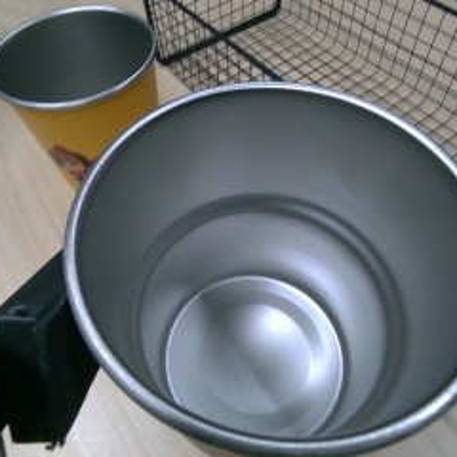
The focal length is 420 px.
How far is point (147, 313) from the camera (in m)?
0.102
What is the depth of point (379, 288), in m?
0.098
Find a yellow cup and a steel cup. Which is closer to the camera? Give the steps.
Yellow cup: at (73, 86), depth ≈ 25.8 cm
Steel cup: at (280, 277), depth ≈ 12.5 cm
Depths: 12.5 < 25.8
Closer: steel cup
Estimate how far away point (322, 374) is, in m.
0.110
